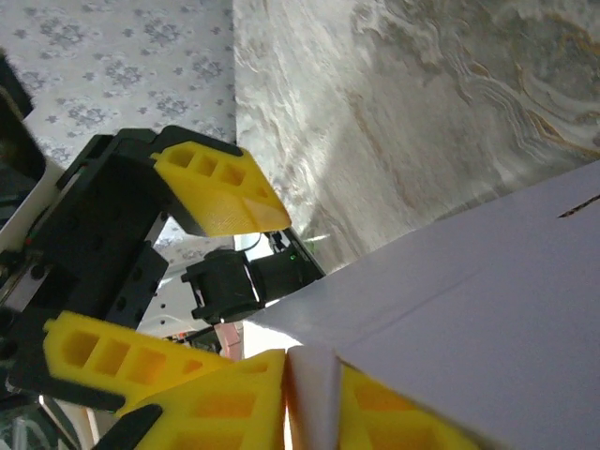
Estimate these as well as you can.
Depth of the spot at pixel [366, 352] from the viewer (millimetres)? Roughly is fine.

86mm

Depth of the spot at pixel [101, 53] from the viewer (millimetres)? Roughly is fine.

526mm

Depth of the spot at pixel [7, 229] from the viewer (millimetres)? Roughly is fine.

140mm

Depth of the spot at pixel [231, 196] from the viewer (millimetres)? Roughly is fine.

159mm

Depth of the spot at pixel [327, 177] from the viewer (millimetres)? Roughly is fine.

392mm

Depth of the spot at pixel [277, 200] from the viewer (millimetres)? Roughly is fine.

161mm

